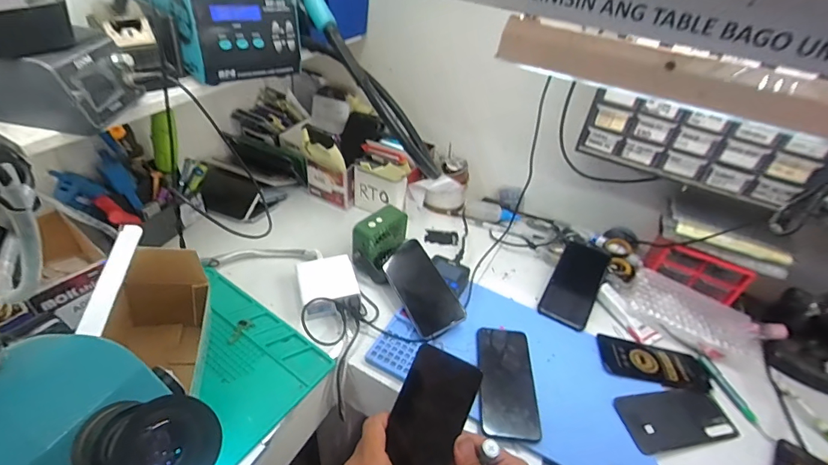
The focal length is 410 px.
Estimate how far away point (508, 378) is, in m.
0.559
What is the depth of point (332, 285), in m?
0.629
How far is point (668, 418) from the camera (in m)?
0.546
